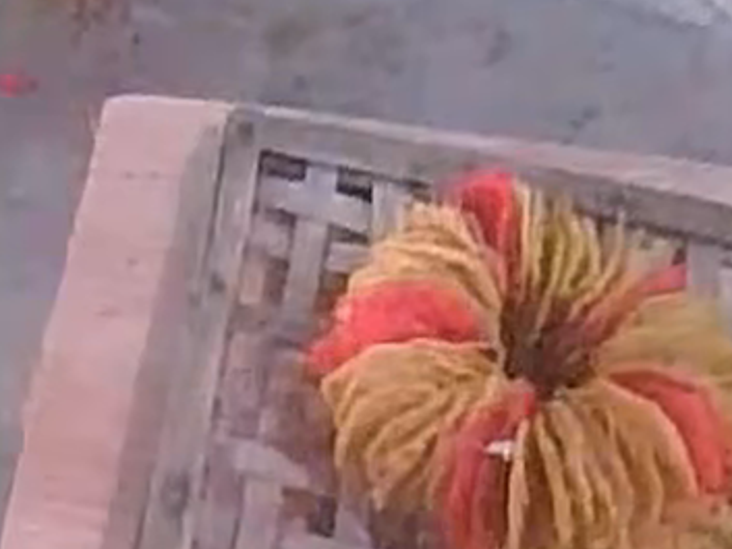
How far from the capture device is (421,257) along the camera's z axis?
725 millimetres

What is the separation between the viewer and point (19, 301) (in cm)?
160.7

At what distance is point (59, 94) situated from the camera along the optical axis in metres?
1.788

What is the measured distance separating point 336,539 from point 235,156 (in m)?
0.207

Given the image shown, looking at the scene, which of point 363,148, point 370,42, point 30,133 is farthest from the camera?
point 370,42

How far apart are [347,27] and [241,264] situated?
1201 mm

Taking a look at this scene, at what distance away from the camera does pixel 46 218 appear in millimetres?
1703

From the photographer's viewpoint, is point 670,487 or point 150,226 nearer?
point 670,487

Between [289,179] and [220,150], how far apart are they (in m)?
0.038

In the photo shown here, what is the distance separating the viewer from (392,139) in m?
0.845

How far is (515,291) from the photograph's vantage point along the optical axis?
0.748 meters

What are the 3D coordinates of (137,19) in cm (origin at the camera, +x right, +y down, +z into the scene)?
(-27.1, -30.4, 196.3)

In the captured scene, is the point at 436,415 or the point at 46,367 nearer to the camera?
the point at 436,415

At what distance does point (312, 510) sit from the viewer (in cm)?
71.5

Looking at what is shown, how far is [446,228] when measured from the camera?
2.399ft

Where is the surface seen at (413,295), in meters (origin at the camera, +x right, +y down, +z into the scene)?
(0.020, 0.009, 0.706)

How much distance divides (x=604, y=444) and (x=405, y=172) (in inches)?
8.27

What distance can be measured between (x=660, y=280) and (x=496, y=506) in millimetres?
124

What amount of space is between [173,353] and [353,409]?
99 millimetres

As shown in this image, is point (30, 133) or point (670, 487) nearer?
point (670, 487)

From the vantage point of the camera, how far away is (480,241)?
72.9 centimetres

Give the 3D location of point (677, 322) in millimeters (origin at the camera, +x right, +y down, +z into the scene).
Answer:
(131, 20, 713)

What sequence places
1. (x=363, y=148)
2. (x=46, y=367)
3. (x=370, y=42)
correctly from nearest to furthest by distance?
(x=46, y=367) → (x=363, y=148) → (x=370, y=42)
